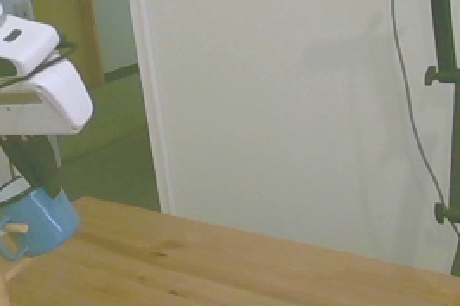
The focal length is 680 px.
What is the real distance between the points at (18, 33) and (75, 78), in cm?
7.0
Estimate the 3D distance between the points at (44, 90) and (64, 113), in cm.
3.1
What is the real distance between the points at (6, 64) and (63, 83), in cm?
5.7
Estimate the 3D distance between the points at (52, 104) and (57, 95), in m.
0.019
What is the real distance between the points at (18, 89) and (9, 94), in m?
0.016
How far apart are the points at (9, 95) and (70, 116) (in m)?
0.073
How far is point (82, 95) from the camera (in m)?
0.687
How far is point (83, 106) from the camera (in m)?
0.688
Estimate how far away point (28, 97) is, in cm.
68.7
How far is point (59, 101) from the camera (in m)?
0.664
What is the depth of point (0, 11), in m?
0.671
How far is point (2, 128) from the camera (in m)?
0.730
